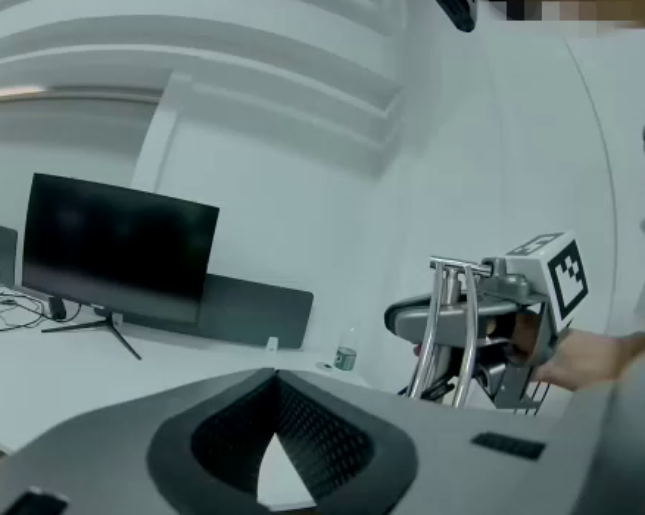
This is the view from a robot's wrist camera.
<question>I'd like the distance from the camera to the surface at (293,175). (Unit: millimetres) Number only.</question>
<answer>865</answer>
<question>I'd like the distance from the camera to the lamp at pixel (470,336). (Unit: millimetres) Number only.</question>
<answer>141</answer>
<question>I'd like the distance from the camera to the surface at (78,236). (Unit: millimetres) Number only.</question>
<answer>390</answer>
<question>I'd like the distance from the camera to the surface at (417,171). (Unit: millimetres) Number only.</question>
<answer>839</answer>
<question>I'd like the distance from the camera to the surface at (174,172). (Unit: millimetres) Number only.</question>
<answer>686</answer>
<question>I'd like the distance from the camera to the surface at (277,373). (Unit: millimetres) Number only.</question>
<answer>96</answer>
